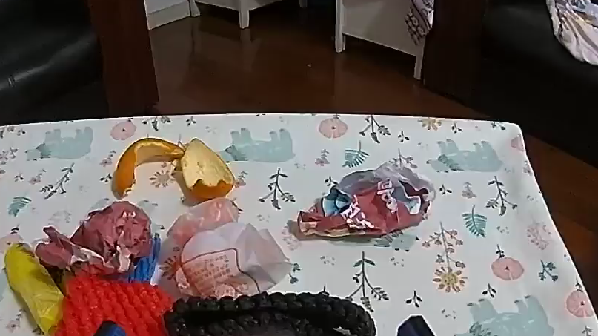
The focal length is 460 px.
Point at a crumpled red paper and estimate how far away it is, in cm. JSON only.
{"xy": [108, 238], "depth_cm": 20.0}
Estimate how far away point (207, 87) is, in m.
1.537
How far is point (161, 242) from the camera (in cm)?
30.1
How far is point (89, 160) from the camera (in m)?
0.373
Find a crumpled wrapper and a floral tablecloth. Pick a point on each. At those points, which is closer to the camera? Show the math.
Crumpled wrapper: at (367, 205), depth ≈ 28.2 cm
Floral tablecloth: at (526, 297), depth ≈ 24.5 cm
Comparison: 24.5 < 28.2
Answer: floral tablecloth
